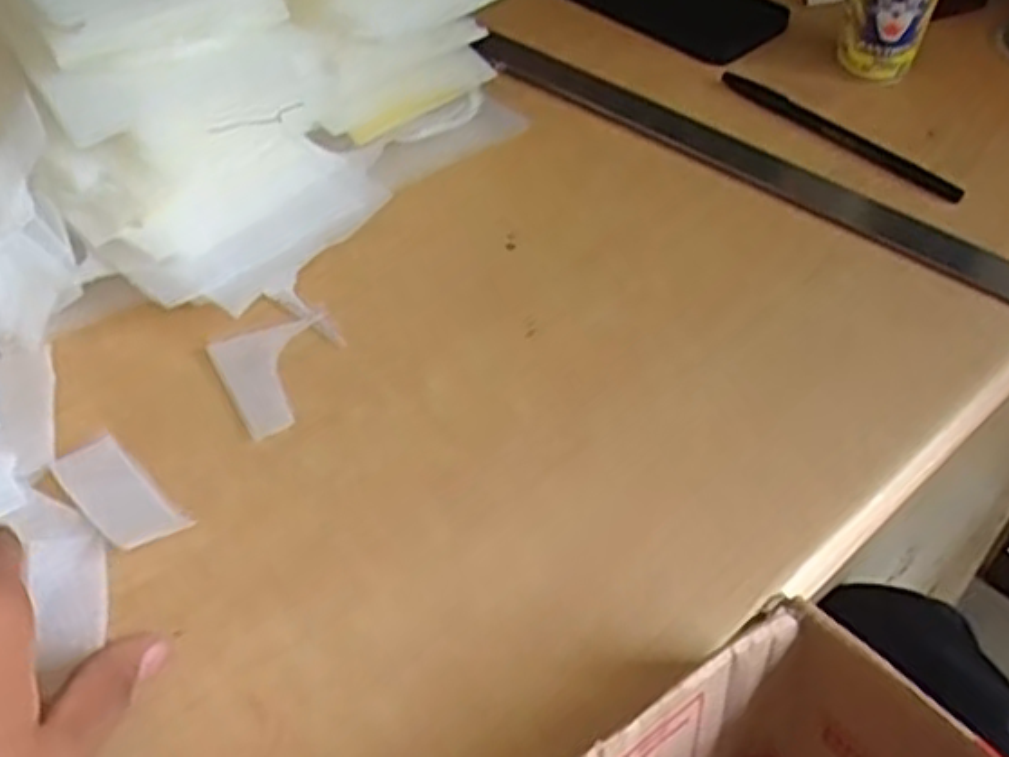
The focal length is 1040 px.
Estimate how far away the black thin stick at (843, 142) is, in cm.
52.2
